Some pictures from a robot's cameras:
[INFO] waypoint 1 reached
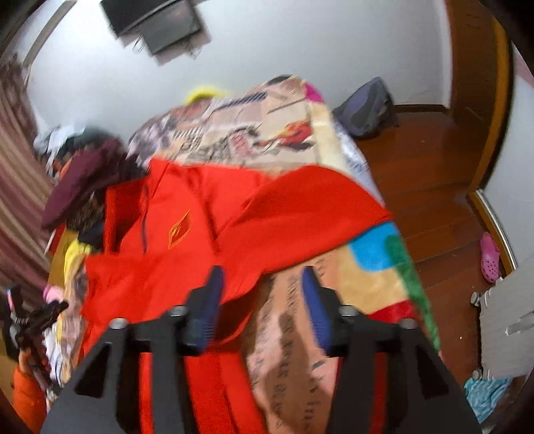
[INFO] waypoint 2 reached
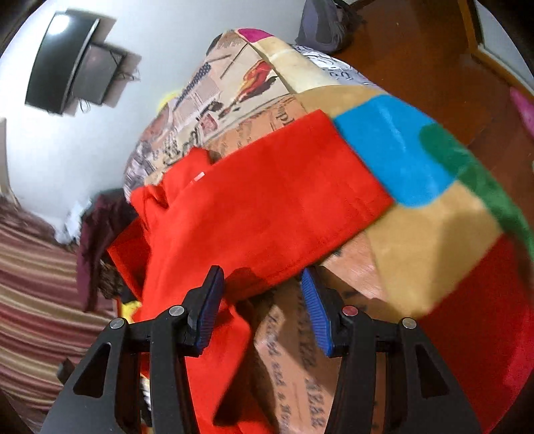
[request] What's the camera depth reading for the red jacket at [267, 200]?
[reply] about 131 mm
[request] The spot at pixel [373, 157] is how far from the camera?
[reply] about 116 mm
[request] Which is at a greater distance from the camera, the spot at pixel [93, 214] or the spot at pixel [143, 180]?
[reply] the spot at pixel [143, 180]
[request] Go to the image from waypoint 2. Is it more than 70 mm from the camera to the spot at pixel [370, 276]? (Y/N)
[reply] Y
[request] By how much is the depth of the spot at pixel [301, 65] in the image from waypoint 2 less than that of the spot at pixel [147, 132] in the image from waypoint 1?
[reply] 315 mm
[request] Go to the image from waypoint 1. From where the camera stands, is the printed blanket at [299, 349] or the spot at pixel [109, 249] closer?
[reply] the printed blanket at [299, 349]
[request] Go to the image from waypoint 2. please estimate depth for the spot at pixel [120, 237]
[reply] about 360 mm
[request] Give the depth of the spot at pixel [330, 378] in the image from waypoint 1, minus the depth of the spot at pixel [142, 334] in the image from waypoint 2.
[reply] 65 mm
